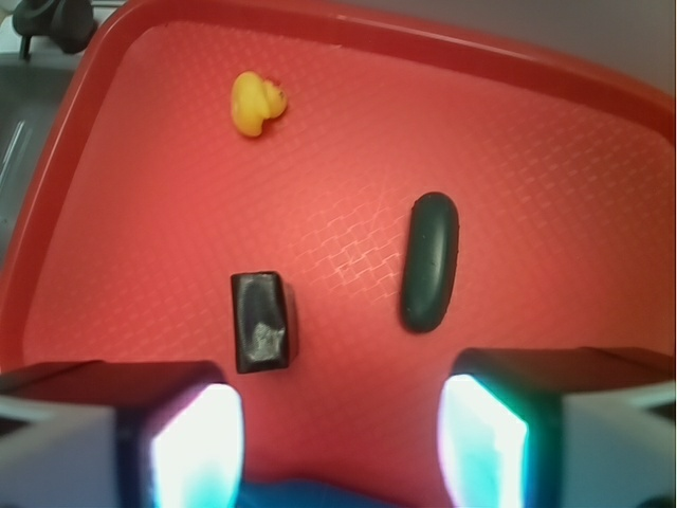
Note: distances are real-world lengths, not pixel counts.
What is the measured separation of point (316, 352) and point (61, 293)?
170 millimetres

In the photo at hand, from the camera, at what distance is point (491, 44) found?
0.657 ft

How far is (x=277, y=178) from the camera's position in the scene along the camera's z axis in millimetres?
216

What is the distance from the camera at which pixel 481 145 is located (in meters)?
0.209

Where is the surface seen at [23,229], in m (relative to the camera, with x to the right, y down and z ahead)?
(-0.195, -0.020, 0.214)

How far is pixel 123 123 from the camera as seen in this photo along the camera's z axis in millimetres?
229

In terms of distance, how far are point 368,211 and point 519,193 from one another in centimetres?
9.1

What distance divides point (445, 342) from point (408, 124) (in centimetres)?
13.3

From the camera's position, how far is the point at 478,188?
8.10 inches

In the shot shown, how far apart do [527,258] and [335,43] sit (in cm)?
18.1

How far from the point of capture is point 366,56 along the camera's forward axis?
8.73 inches

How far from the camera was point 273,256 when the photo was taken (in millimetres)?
210

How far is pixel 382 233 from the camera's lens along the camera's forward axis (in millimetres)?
207

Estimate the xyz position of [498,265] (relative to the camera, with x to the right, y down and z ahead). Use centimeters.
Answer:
(10.3, 0.3, 19.9)

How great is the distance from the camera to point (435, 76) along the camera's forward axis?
217 mm

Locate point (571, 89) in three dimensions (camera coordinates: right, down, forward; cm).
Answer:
(15.4, -10.5, 20.1)

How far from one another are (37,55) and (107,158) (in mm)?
145

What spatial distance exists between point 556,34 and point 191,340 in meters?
0.298
